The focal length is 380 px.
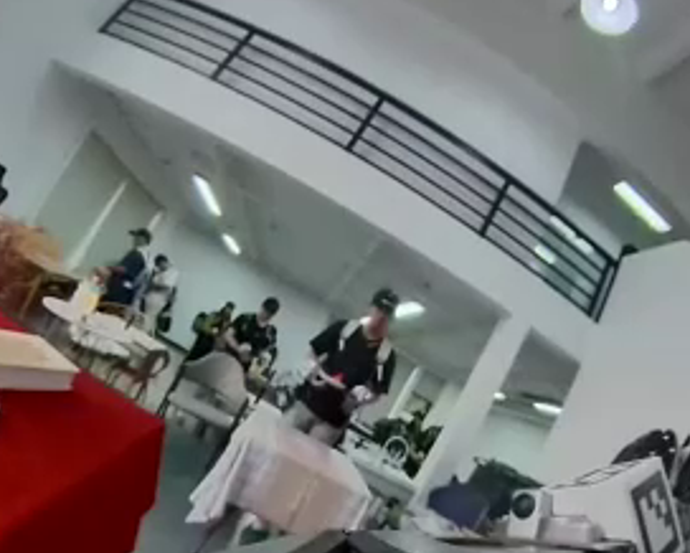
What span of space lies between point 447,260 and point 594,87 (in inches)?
112.60

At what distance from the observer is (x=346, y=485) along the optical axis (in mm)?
1447

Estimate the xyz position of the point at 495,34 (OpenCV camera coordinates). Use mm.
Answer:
(1641, -2721, 3882)

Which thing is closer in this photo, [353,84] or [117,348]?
[117,348]

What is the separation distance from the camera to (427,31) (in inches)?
158.50

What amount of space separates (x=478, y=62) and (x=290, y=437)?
4.33m

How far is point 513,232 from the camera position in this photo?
12.232ft

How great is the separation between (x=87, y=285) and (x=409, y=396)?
432.5 centimetres

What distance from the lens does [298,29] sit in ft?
12.52

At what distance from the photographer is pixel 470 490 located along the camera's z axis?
2.13 m

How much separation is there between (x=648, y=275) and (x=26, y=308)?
641.1cm

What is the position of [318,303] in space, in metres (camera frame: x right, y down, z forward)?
(-0.411, 0.406, 5.924)

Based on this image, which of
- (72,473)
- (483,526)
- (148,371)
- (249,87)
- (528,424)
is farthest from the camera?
(528,424)

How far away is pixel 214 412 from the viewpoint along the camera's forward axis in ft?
7.85

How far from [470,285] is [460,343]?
5.495 ft

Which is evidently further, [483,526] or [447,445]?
[447,445]

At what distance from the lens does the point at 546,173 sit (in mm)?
3933

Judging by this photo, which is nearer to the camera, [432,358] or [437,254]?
[437,254]

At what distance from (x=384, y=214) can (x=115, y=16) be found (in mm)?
3683

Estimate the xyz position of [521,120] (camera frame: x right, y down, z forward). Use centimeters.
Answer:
(191.7, -176.1, 400.3)

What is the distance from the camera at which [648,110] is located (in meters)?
3.85

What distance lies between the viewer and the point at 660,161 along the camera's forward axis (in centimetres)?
388.9

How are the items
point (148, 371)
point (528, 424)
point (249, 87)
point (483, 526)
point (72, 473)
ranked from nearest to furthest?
point (72, 473), point (483, 526), point (148, 371), point (249, 87), point (528, 424)
